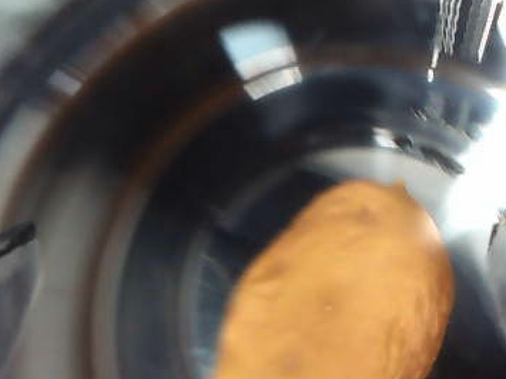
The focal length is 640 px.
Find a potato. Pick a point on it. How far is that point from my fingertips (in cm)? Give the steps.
Where the fingertips would meet: pixel (266, 240), depth: about 13.4 cm
Potato: pixel (332, 331), depth: about 17.6 cm
Ahead = object depth - fingertip depth = 17.6 - 13.4 = 4.2 cm
Right of the fingertips: about 1.8 cm
Down from the fingertips: about 3.3 cm
Straight-line distance = sqrt(ahead^2 + right^2 + down^2) = sqrt(4.2^2 + 1.8^2 + 3.3^2) = 5.6 cm
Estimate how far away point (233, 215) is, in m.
0.261
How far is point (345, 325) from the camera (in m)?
0.176
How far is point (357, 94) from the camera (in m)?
0.252
